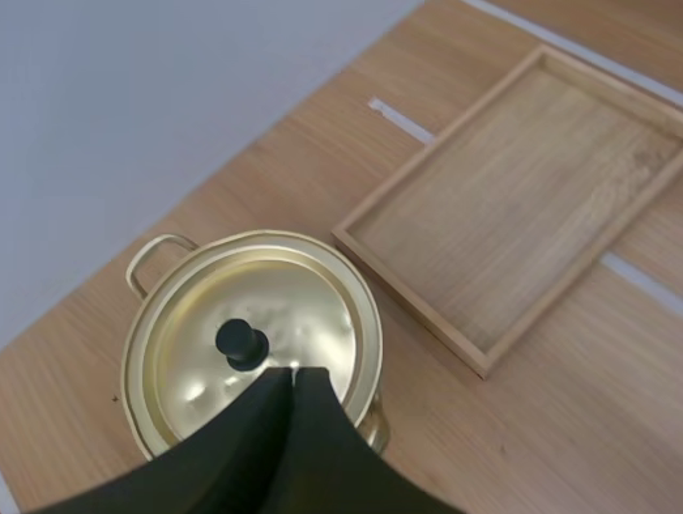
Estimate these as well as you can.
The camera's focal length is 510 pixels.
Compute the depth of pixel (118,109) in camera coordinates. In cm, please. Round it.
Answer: 38
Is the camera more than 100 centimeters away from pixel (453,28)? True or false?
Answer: False
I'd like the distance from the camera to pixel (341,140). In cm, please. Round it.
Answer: 47
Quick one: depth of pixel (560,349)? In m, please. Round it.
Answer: 0.35
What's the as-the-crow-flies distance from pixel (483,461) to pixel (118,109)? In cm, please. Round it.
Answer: 36
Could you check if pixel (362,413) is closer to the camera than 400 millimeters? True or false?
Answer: True
